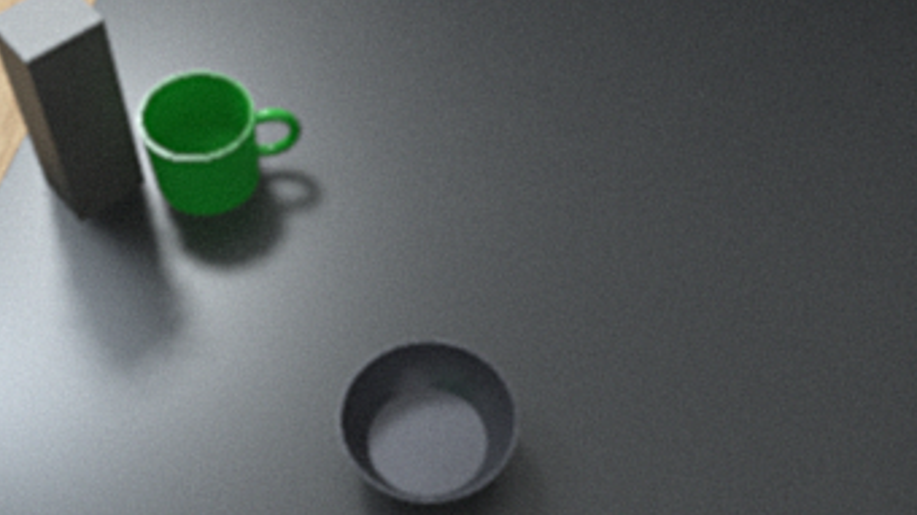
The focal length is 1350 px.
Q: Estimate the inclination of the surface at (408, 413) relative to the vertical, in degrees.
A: 90°.
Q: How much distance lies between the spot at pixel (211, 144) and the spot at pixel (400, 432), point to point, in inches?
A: 11.4in.
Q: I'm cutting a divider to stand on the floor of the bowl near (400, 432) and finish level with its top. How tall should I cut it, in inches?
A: 1.4in.
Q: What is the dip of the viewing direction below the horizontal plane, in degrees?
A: 56°.
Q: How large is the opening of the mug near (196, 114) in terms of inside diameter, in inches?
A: 3.2in.
